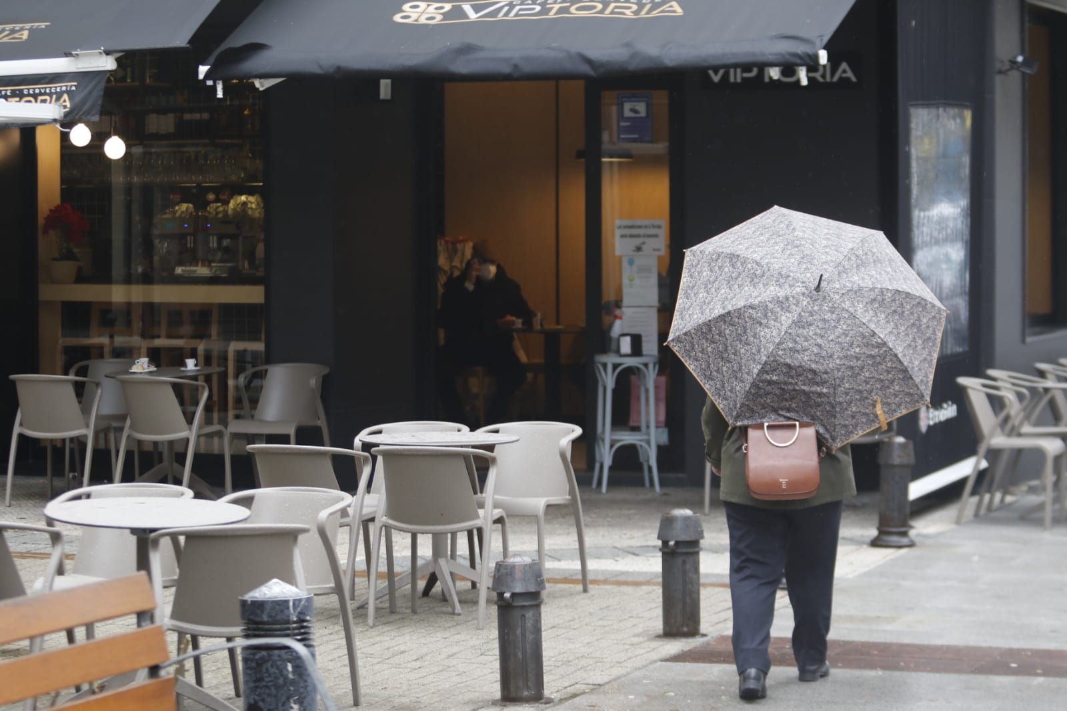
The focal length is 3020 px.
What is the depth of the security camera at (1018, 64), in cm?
2320.3
